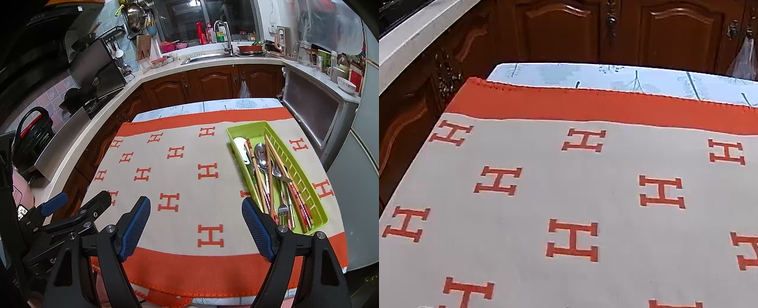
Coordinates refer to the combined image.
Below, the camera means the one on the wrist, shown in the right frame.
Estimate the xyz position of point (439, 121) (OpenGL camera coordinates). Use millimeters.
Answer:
(-176, 48, -476)

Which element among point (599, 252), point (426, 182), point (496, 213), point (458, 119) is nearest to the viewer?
point (599, 252)

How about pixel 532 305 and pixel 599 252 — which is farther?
pixel 599 252

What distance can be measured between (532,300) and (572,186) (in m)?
0.138

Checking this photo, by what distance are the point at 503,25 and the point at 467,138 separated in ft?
2.312

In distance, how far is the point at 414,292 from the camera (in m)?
0.282

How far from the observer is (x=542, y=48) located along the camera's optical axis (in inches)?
42.92

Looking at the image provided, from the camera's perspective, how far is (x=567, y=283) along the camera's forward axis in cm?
28.6

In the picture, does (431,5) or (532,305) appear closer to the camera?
(532,305)

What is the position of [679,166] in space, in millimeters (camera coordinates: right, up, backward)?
(126, -12, -397)

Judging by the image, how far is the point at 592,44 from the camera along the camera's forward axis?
106.5cm

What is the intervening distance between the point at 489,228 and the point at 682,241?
18.2 centimetres

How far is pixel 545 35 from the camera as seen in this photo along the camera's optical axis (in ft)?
3.490

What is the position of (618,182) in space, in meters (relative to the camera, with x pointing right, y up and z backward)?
(0.052, -0.030, -0.380)

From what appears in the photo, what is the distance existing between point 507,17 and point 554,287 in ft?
3.055

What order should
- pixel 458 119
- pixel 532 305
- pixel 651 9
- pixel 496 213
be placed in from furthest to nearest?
pixel 651 9, pixel 458 119, pixel 496 213, pixel 532 305

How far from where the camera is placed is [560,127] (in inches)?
18.26

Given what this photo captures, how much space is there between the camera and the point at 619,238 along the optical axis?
1.056 feet

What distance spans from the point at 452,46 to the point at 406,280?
22.95 inches

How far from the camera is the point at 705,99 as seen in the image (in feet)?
1.741

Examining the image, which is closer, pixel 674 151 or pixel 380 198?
pixel 674 151

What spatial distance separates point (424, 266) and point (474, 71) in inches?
26.42

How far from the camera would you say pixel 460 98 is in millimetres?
513
